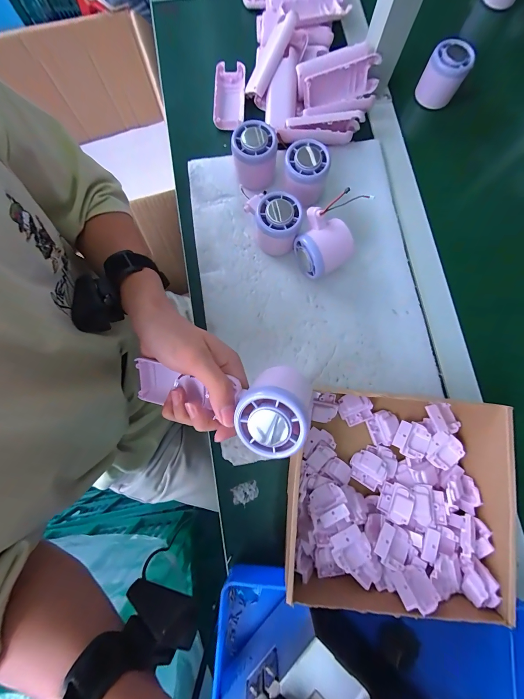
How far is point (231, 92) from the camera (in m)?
0.411
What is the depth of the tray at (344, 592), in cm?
29.5
